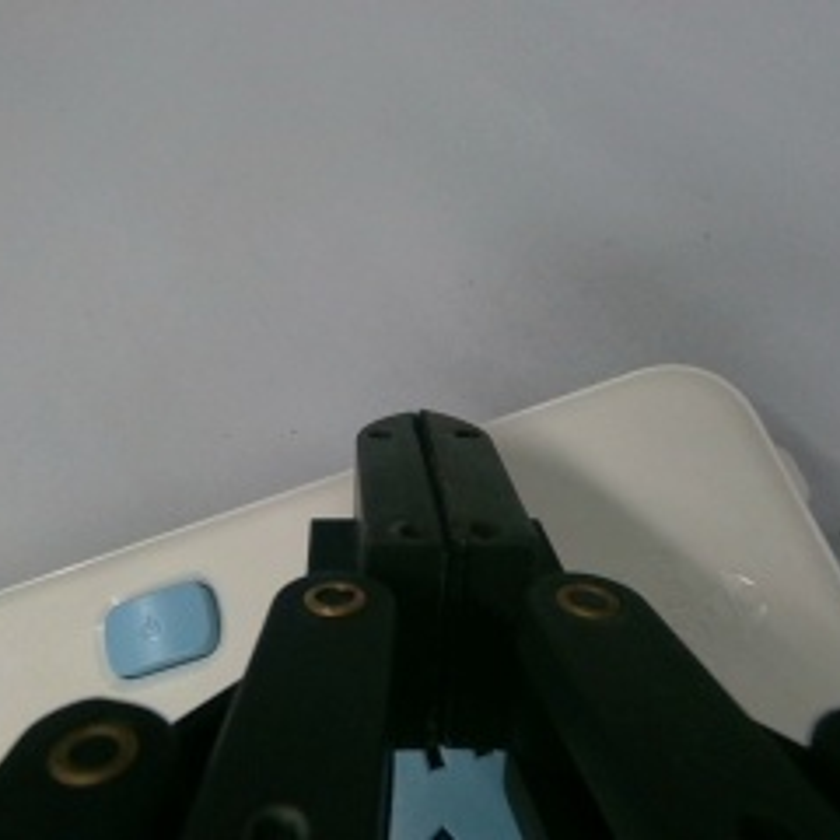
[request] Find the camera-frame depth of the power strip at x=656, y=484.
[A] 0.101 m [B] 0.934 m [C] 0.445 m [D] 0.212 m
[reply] A
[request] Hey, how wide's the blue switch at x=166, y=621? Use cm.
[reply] 1.1 cm
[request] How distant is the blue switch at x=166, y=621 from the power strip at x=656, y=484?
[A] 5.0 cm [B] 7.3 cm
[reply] B
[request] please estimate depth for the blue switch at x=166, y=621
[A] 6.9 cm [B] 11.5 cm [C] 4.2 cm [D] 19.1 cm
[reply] B
